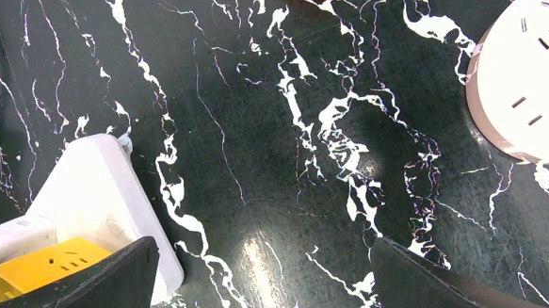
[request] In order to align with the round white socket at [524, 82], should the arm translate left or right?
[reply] Going by the photo, right.
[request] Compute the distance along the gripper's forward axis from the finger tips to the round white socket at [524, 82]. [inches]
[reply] Estimated 3.6 in.
